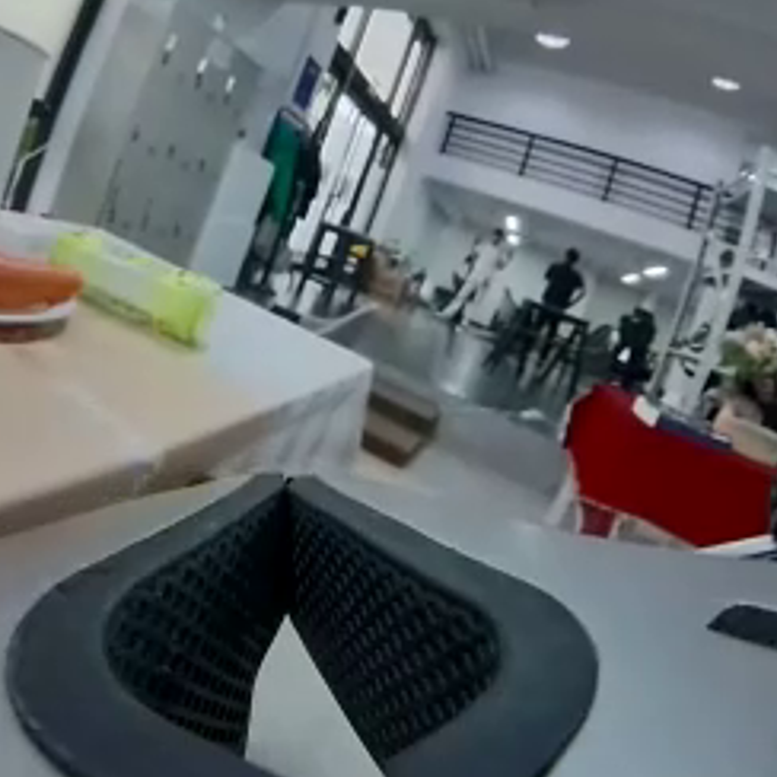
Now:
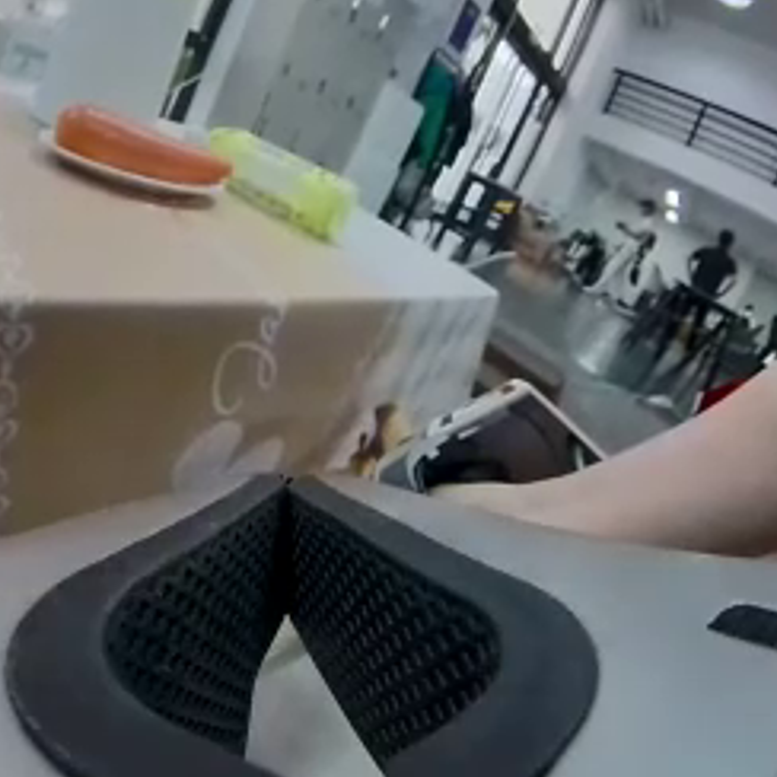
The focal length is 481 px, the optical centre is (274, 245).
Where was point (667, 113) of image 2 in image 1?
[498, 147]
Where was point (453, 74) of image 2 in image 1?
[300, 131]
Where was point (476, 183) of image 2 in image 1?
[329, 231]
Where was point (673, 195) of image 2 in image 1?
[512, 221]
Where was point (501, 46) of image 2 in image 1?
[342, 100]
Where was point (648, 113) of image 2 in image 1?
[481, 149]
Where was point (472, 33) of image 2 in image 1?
[315, 90]
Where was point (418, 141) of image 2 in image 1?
[271, 197]
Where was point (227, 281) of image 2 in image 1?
[89, 440]
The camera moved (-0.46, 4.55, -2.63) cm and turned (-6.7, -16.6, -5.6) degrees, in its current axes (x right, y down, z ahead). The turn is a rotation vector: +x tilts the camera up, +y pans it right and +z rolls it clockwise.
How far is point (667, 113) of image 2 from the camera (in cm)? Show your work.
In image 1: (498, 147)
Lens distortion: too large to triangulate
Depth ~ 442.3 cm
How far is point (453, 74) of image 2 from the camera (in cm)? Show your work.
In image 1: (300, 131)
Lens distortion: too large to triangulate
Depth ~ 367.8 cm
